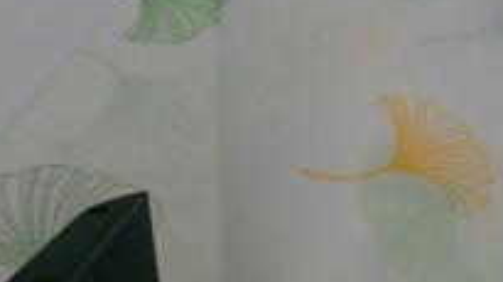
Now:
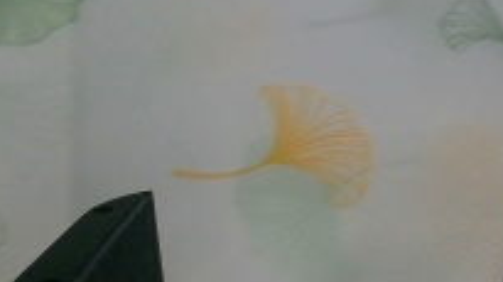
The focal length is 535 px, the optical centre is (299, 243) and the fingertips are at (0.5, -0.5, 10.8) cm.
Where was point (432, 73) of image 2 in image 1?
out of view
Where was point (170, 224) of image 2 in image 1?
[299, 221]
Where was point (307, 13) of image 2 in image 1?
[425, 28]
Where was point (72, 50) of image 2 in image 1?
[215, 49]
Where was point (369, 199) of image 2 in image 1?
[490, 211]
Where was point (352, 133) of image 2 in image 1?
[470, 146]
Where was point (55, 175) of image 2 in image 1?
[200, 165]
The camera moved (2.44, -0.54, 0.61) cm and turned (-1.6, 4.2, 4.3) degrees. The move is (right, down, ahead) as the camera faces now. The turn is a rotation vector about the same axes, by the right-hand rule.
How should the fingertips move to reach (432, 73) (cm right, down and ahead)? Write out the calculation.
In image 1: out of view, so can't triangulate
Depth by eye ≈ 19.2 cm
Right of the camera = (x − centre x) × depth / focal length = (432 − 299) × 19.2 / 535 = 4.8 cm
Down from the camera = (y − centre y) × depth / focal length = (73 − 243) × 19.2 / 535 = -6.1 cm
From the fingertips = (right, down, depth) − fingertips = (4.8, -6.1, 19.2) − (0.5, -0.5, 10.8) = (4.3, -5.6, 8.4) cm
Between the fingers? no
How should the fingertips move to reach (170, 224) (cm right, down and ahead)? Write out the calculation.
In image 1: (299, 221)
Lens distortion: small
Corrected for the turn = (299, 221) rotated by (1.6, -4.2, -4.3) degrees = (257, 207)
Disparity in x = 257 − 170 = 87 px
Pixels from centre = 257 − 299 = -42 px
Depth = (focal length × move right − pixels from centre × move ahead) / disparity = (535 × 2.44 − (-42) × 0.61) / 87 = (1305.4 − (-25.62)) / 87 = 1331.02 / 87 = 15.3 cm
Right of the camera = (x − centre x) × depth / focal length = (170 − 299) × 15.3 / 535 = -3.7 cm
Down from the camera = (y − centre y) × depth / focal length = (224 − 243) × 15.3 / 535 = -0.5 cm
From the fingertips = (right, down, depth) − fingertips = (-3.7, -0.5, 15.3) − (0.5, -0.5, 10.8) = (-4.2, 0.0, 4.5) cm
Between the fingers? no
